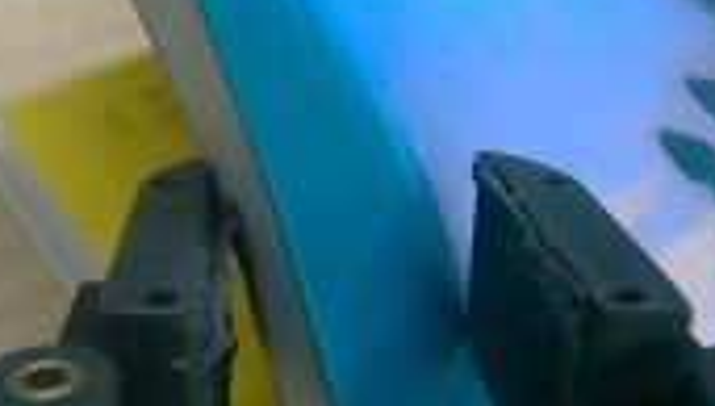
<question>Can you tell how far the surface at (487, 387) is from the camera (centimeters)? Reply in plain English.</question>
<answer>The camera sees the surface at (487, 387) at a depth of 10.0 cm.</answer>
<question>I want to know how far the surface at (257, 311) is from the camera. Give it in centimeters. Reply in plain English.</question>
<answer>From where the picture was taken, the surface at (257, 311) is about 10.4 cm away.</answer>
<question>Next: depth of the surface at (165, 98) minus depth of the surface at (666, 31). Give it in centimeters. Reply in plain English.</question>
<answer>Relative to the surface at (666, 31), the surface at (165, 98) is further back by 2.6 cm.</answer>
